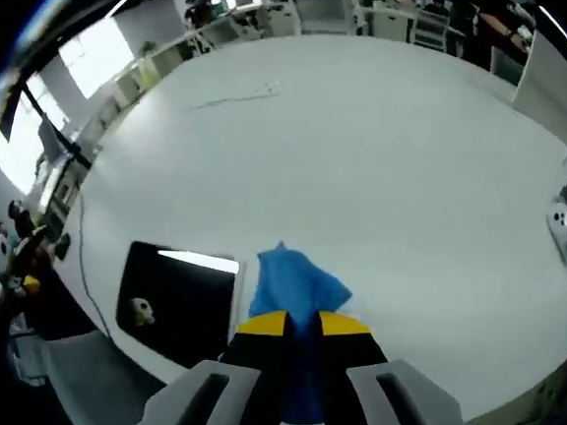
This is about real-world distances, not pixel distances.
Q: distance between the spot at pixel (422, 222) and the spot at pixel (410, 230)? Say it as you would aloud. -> Two centimetres
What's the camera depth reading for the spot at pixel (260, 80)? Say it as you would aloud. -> Forty-eight centimetres
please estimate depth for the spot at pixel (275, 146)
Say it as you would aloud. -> Thirty-three centimetres
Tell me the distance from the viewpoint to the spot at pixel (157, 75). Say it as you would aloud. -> Two hundred fifty-five centimetres
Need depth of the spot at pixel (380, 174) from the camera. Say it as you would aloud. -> Twenty-seven centimetres
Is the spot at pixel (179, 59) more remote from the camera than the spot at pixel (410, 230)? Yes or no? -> Yes
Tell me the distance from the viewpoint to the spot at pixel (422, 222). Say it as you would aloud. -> Twenty-two centimetres
